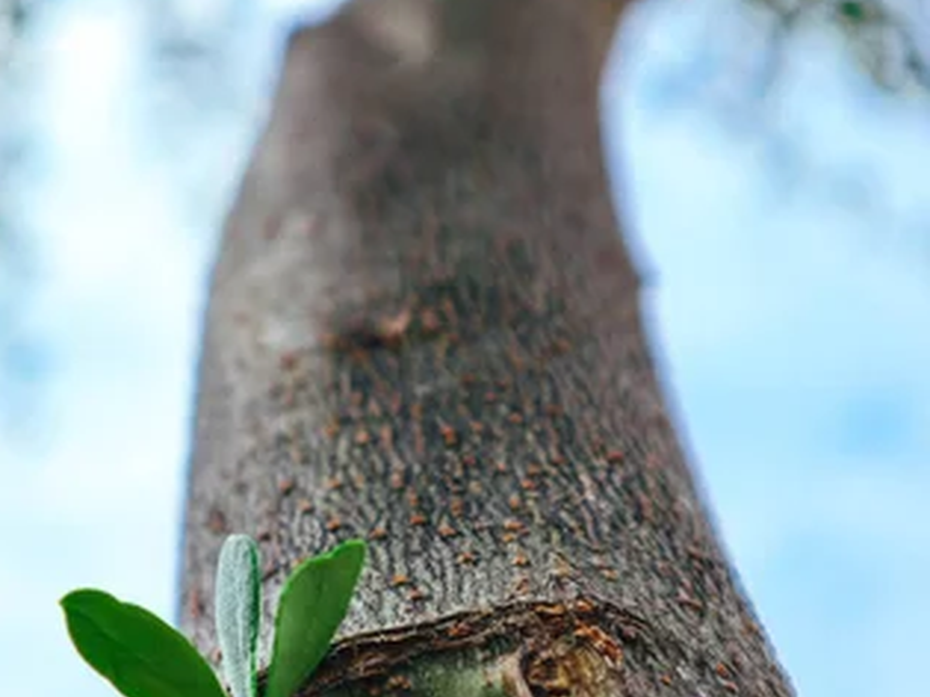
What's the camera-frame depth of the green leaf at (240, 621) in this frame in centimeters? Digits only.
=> 30.8
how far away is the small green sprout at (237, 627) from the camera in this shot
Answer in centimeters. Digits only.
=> 30.7
